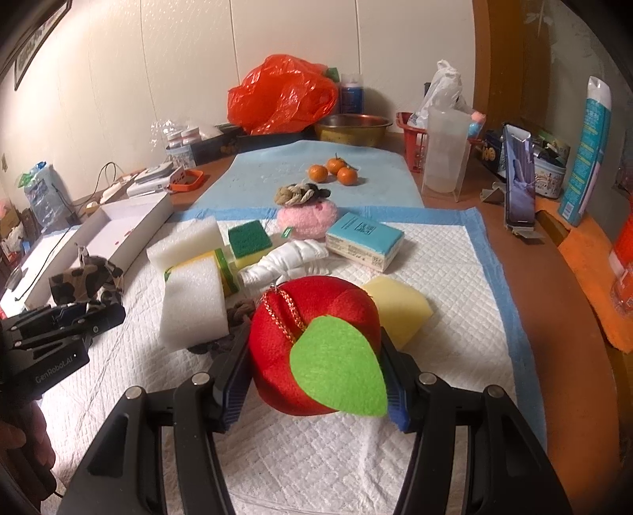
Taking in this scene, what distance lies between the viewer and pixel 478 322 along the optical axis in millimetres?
193

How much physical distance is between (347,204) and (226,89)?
2.203ft

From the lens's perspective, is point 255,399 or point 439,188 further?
point 439,188

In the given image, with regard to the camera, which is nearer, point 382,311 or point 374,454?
point 374,454

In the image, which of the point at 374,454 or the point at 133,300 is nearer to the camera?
the point at 374,454

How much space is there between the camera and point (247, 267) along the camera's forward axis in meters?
0.242

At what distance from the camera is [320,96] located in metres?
0.438

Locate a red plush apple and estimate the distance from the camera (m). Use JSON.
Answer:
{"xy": [313, 349], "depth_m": 0.082}

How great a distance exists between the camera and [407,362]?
0.084 m

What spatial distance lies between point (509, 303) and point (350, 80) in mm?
659

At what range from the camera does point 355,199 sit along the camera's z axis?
36.3 cm

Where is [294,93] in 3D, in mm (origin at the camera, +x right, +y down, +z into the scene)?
(-44, -389, 443)

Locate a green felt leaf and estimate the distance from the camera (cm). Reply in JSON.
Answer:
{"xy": [340, 369], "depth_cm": 7.3}

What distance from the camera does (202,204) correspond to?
0.394 meters

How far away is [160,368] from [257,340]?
160 mm

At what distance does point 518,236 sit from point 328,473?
393 mm

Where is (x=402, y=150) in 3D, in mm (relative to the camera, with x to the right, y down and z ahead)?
(219, -291, 527)

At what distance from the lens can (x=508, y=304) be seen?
0.198 meters

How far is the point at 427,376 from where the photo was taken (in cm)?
7.3
